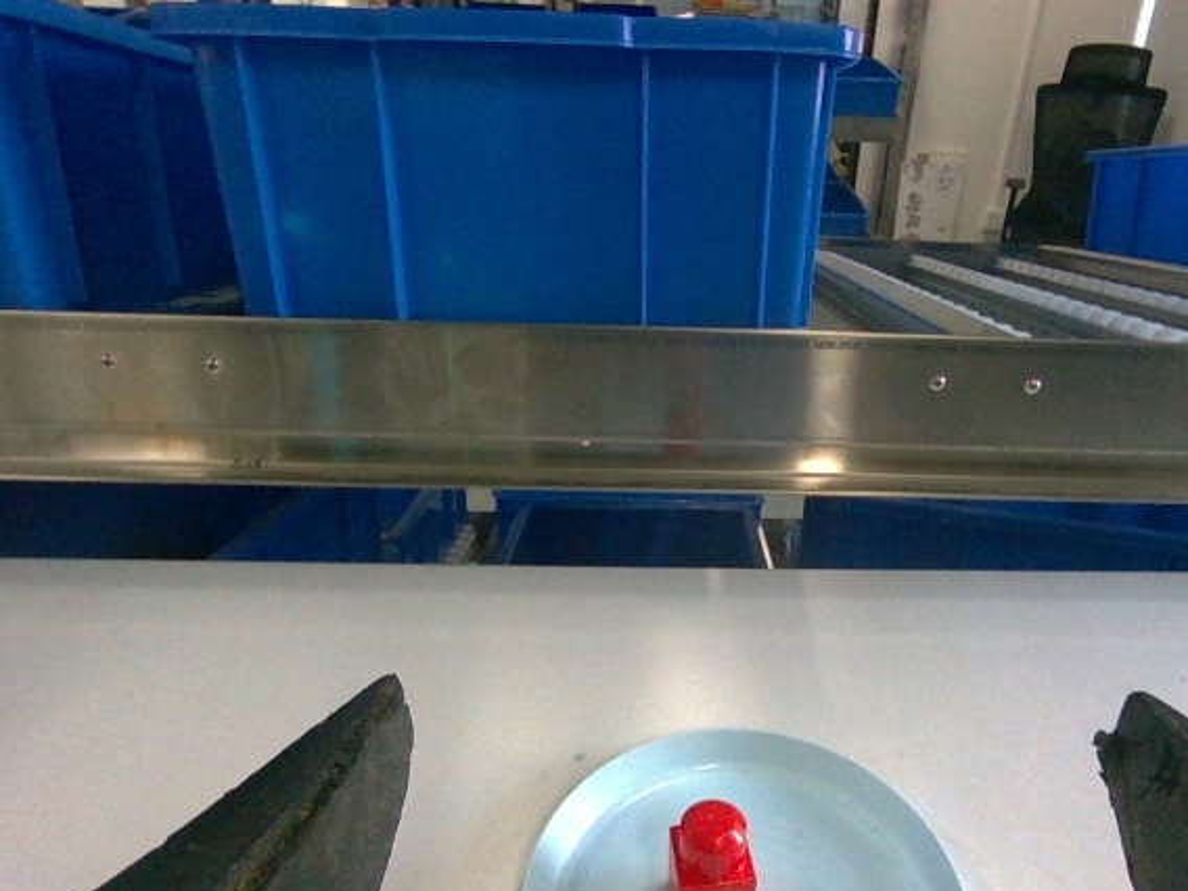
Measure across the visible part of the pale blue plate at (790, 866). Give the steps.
True span: about 17.9 cm
Endpoints: (530, 866), (950, 866)
Span in the image = 950 - 530 = 420 px
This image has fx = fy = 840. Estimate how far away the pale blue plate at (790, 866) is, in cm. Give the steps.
Depth = focal length * true span / span in the image = 840 * 17.9 / 420 = 35.8 cm
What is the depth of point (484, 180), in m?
0.440
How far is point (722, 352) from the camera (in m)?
0.468
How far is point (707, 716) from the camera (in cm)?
46.3
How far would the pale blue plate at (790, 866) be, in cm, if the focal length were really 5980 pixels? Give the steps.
Depth = focal length * true span / span in the image = 5980 * 17.9 / 420 = 254.9 cm
